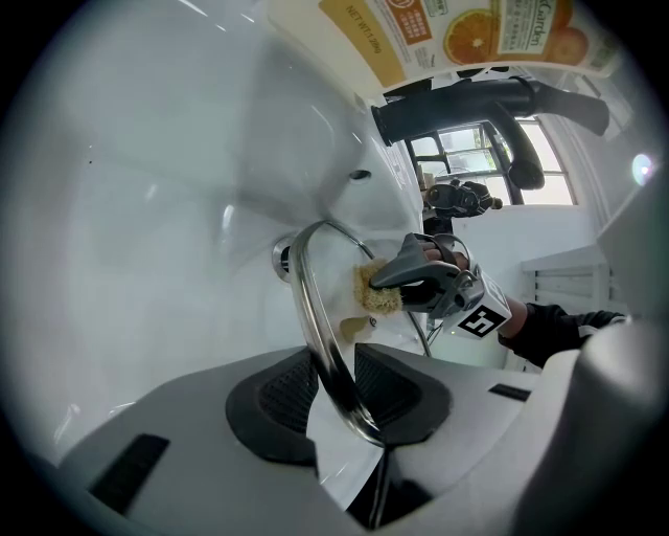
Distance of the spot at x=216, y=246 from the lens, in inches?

4.9 in

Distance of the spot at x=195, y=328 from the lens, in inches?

3.9 in

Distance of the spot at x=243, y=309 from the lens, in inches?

5.4 in

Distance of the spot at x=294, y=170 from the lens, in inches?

4.9 in

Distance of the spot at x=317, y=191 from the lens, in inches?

6.2 in

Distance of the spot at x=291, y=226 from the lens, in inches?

7.6 in

